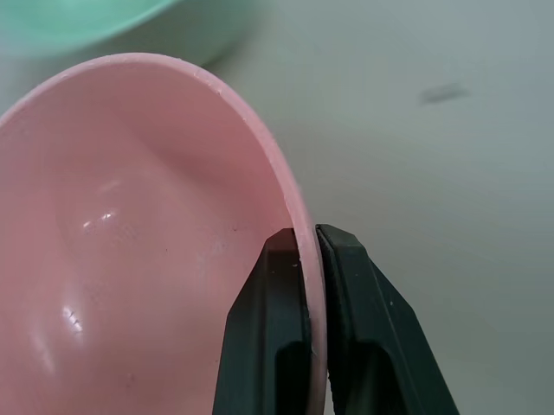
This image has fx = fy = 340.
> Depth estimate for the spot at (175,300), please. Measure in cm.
13.4 cm.
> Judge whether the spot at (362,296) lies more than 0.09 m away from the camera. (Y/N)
N.
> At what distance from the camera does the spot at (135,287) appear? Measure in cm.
14.0 cm.
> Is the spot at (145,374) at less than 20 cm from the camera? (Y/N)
Y.
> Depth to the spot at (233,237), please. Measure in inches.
4.9 in.
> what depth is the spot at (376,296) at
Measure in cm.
6.4 cm.
